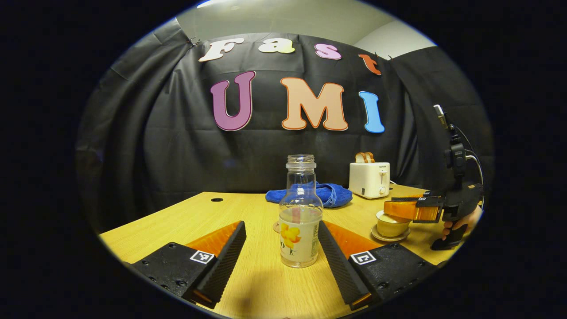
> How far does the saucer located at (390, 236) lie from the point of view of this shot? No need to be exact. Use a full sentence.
In this image, the depth of the saucer located at (390, 236) is roughly 17 centimeters.
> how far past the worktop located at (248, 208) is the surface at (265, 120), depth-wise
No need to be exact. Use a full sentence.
The range offset of the surface at (265, 120) beyond the worktop located at (248, 208) is 17 centimeters.
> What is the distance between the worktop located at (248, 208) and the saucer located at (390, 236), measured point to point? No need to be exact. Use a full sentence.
The estimated distance from the saucer located at (390, 236) to the worktop located at (248, 208) is 44 centimeters.
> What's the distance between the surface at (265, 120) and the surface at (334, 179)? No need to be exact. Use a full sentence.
The Euclidean distance from the surface at (265, 120) to the surface at (334, 179) measures 47 centimeters.
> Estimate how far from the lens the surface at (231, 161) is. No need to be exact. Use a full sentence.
In camera coordinates, the surface at (231, 161) has a depth of 65 centimeters.
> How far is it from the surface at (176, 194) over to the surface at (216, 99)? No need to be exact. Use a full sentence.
Going straight from the surface at (176, 194) to the surface at (216, 99) covers 63 centimeters.
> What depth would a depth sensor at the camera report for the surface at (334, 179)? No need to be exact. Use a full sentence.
From the look of it, the surface at (334, 179) is 67 centimeters from the camera.
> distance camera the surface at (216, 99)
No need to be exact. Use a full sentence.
Relative to the camera, the surface at (216, 99) sits at a depth of 61 centimeters.
